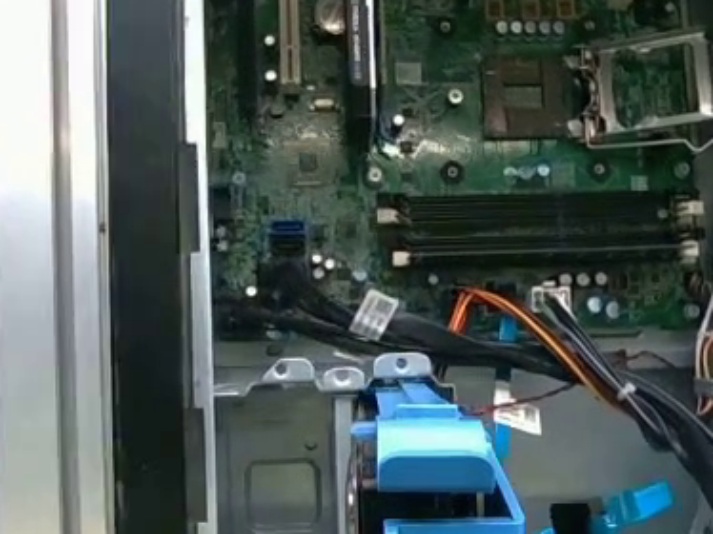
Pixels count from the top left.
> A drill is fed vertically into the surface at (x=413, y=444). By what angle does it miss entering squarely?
Around 79°.
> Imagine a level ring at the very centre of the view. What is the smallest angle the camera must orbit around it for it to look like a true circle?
Around 8°.
